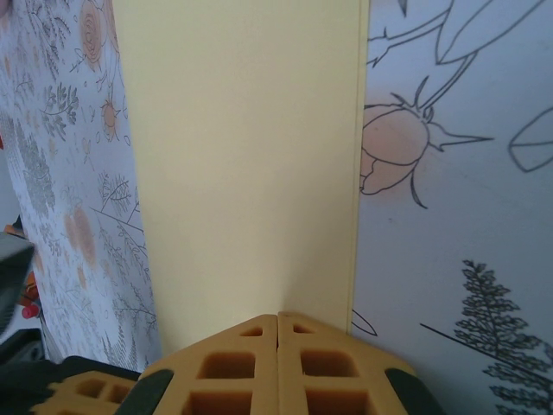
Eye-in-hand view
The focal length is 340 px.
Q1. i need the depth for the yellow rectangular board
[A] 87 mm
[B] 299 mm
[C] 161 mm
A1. A

